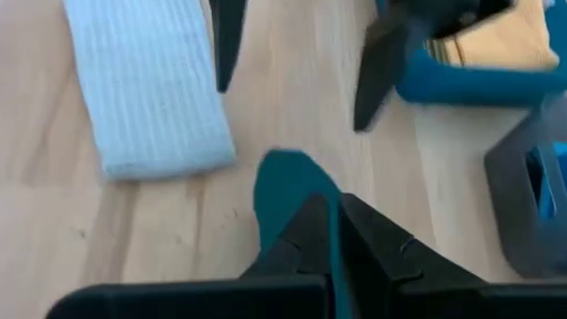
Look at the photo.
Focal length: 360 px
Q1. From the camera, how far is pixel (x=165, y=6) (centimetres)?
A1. 32.3 cm.

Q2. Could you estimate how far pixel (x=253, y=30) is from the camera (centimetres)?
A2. 35.2 cm.

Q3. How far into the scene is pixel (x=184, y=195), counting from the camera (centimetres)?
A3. 27.9 cm.

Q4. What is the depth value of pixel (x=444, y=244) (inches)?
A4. 11.7 in.

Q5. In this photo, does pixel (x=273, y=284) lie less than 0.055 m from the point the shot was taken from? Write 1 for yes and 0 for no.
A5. 1

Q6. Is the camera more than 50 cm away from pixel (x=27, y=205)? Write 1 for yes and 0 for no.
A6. 0

